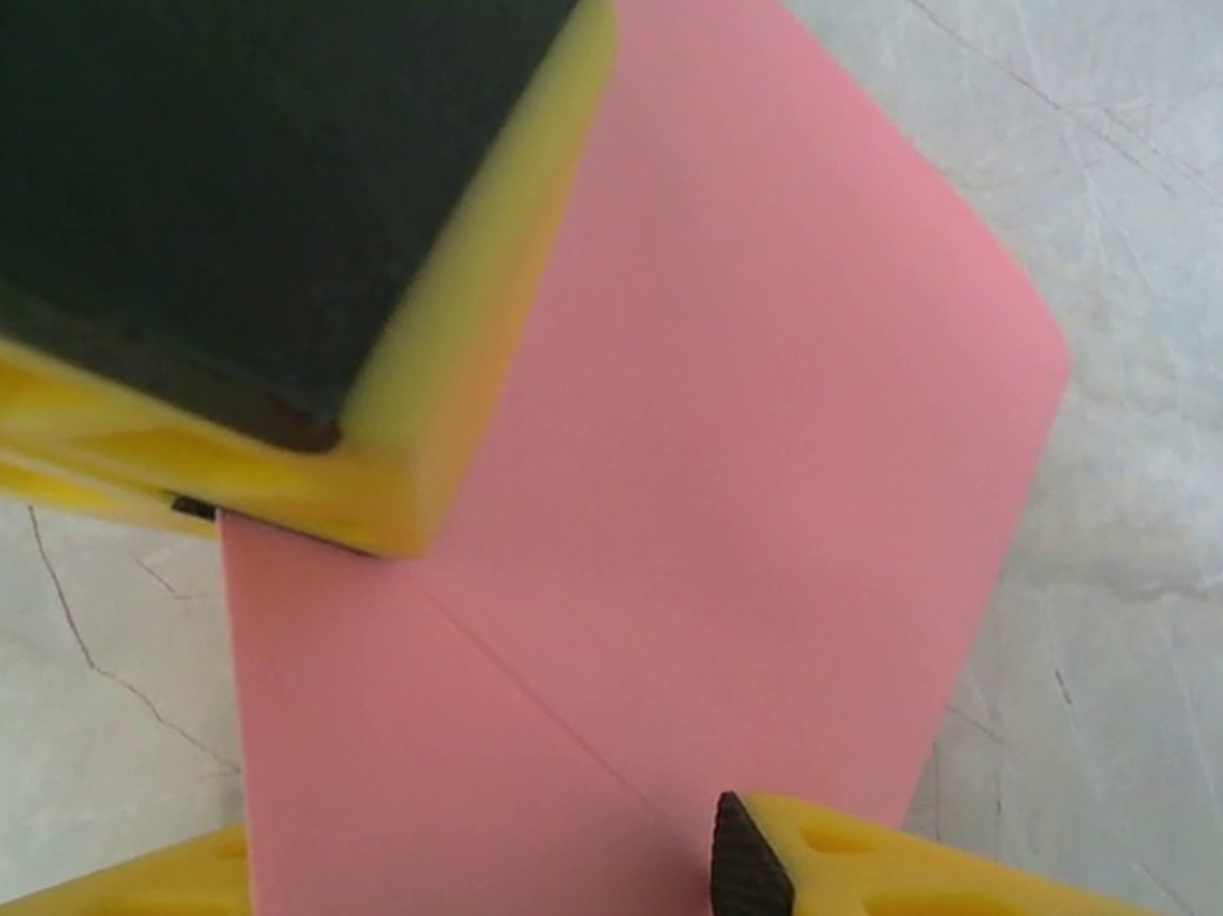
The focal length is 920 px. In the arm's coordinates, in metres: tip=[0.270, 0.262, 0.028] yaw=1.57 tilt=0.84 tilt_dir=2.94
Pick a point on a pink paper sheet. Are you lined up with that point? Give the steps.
Pink paper sheet: pixel (707, 577)
Spot straight below the gripper: (547, 842)
Error right in the image ~ 0.019 m
Error up in the image ~ 0.028 m
Image right, in the arm's axes = (cos(yaw), sin(yaw)) = (cos(1.57), sin(1.57)) = (0.001, 1.000)
Image up, in the arm's axes = (-sin(yaw), cos(yaw)) = (-1.000, 0.001)
Move = error right * image right + error up * image up = 0.019 * (0.001, 1.000) + 0.028 * (-1.000, 0.001) = (-0.028, 0.019) m
Goal = tip + move = (0.270, 0.262) + (-0.028, 0.019) = (0.242, 0.281) m
Length of the move = sqrt((-0.028)**2 + 0.019**2) = 0.034 m
Lined up (within 0.02 m)? 0.034 >= 0.02, so no
